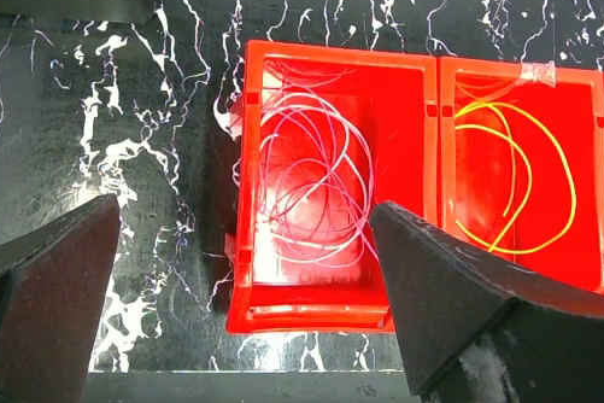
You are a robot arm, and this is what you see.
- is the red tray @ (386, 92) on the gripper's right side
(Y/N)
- Y.
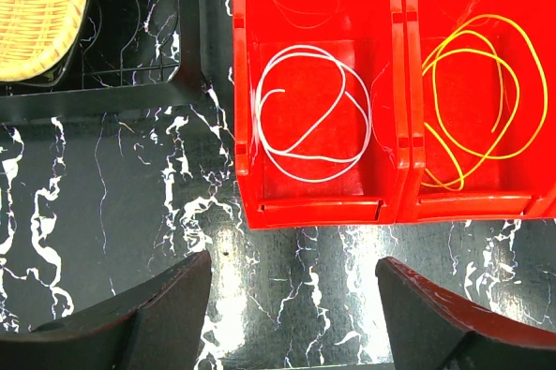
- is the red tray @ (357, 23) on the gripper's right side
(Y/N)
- Y.
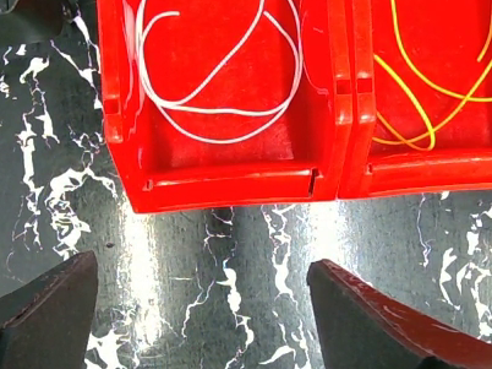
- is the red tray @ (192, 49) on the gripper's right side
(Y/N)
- N.
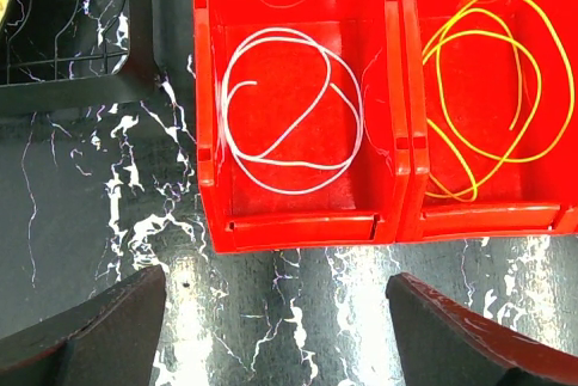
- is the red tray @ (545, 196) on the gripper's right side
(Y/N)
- Y.
